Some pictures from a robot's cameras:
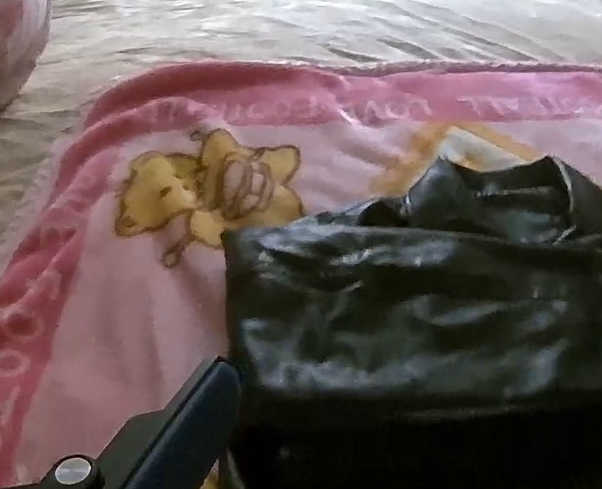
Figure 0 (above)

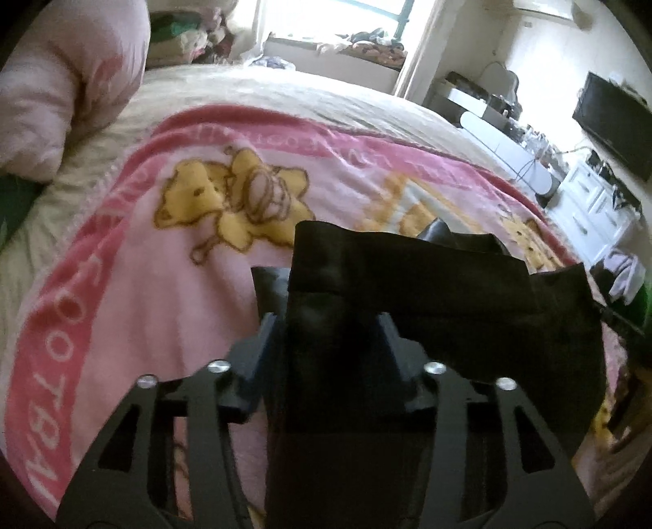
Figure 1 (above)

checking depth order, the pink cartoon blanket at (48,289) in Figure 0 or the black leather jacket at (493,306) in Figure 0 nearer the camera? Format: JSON {"estimate": "black leather jacket"}
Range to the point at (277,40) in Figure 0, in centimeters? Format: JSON {"estimate_cm": 89.9}
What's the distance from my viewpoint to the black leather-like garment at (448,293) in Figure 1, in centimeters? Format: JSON {"estimate_cm": 13.6}
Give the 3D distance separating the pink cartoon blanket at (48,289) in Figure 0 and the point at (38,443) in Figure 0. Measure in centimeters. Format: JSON {"estimate_cm": 14.9}
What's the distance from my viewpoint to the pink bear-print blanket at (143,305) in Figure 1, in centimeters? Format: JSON {"estimate_cm": 16.0}
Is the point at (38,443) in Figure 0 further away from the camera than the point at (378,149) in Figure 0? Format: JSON {"estimate": false}
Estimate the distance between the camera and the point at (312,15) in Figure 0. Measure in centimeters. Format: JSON {"estimate_cm": 101.4}
